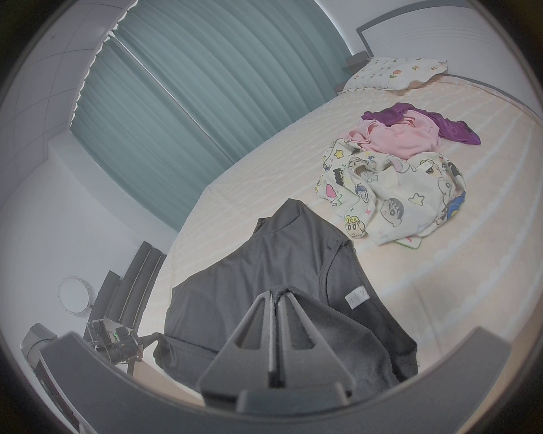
- true distance the point at (276,125) to the point at (392,213): 152cm
- true distance the point at (217,293) to the point at (187,112): 169cm
- true distance the point at (305,134) to the point at (213,336): 87cm
